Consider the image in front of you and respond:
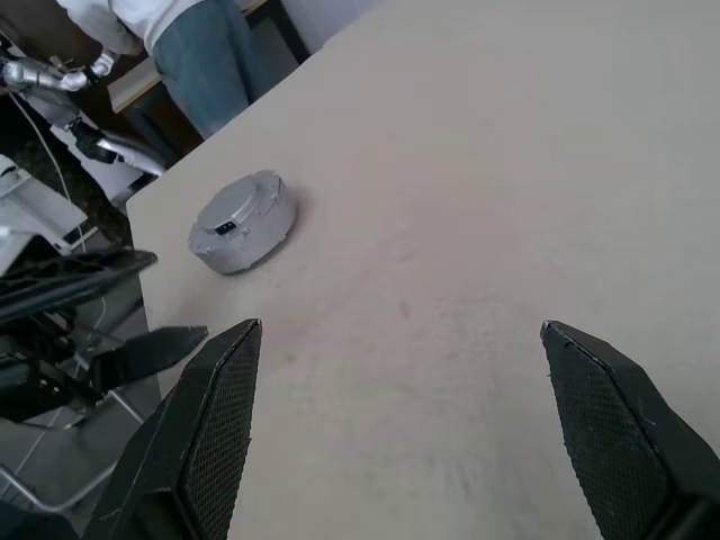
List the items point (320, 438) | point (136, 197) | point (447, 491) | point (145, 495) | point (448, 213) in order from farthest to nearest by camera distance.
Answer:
point (136, 197)
point (448, 213)
point (320, 438)
point (447, 491)
point (145, 495)

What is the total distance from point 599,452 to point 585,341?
2.1 centimetres

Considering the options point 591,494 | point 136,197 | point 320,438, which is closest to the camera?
point 591,494

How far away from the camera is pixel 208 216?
0.337 metres

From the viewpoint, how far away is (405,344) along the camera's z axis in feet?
0.681

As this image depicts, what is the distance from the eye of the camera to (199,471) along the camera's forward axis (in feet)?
0.214

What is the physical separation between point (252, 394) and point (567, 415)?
0.067m

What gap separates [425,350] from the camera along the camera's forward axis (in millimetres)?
200

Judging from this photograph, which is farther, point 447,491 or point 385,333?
point 385,333

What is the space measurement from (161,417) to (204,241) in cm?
27.4

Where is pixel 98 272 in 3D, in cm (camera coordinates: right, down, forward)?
(-12.0, 0.3, 20.6)

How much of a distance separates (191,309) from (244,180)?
0.108m

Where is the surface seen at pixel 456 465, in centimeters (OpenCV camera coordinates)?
(3.8, 7.2, 15.9)

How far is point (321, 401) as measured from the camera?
0.213 metres

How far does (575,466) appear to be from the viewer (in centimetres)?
8.7

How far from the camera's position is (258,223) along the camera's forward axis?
314mm

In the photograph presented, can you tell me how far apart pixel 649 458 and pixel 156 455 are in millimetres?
73

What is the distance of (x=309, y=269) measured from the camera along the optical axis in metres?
0.290

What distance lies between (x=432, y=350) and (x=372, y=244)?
9.3cm

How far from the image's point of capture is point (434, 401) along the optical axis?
0.593ft

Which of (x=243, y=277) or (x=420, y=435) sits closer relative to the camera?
(x=420, y=435)

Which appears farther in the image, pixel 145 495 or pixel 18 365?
pixel 18 365

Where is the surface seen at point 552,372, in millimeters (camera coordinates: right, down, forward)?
(45, 24, 98)
